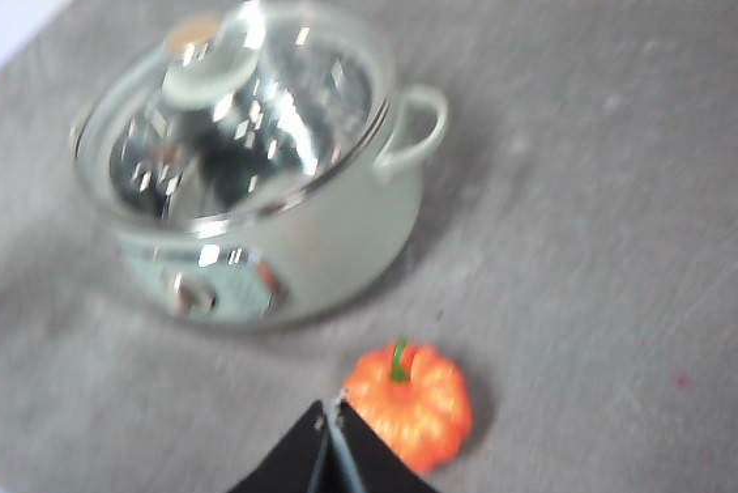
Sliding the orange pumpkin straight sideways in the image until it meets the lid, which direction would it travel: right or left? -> Left.
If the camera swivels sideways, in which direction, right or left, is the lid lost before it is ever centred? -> Right.
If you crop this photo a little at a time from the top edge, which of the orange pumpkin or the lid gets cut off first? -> The lid.
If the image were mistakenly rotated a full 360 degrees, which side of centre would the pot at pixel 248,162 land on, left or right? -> Left.
